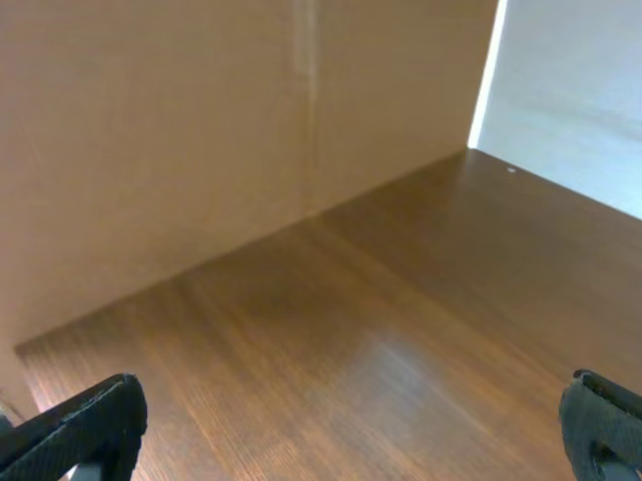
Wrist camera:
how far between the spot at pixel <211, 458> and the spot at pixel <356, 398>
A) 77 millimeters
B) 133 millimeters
B)
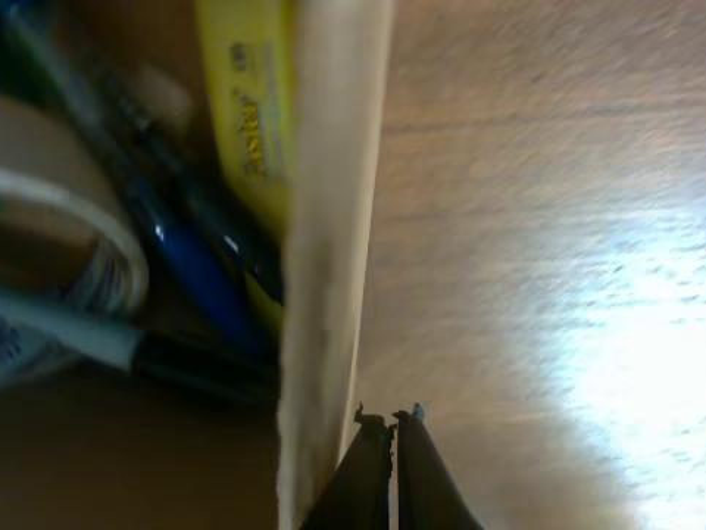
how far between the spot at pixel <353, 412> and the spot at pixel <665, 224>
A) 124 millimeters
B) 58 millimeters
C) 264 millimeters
A)
